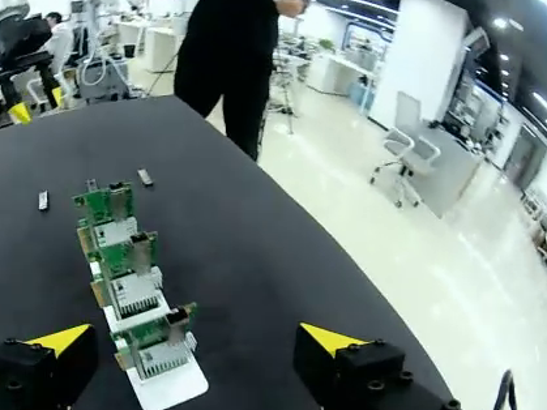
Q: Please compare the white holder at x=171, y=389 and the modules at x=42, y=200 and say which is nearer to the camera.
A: white holder
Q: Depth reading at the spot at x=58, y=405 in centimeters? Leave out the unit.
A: 4.5
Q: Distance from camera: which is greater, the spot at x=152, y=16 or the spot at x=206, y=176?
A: spot at x=152, y=16
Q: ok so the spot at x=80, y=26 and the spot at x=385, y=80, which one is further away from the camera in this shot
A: spot at x=385, y=80
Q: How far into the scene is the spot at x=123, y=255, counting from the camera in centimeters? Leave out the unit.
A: 20.0
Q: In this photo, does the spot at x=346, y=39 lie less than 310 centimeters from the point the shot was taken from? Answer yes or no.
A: No.
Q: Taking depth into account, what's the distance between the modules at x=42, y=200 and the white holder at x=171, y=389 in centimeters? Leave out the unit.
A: 39.8
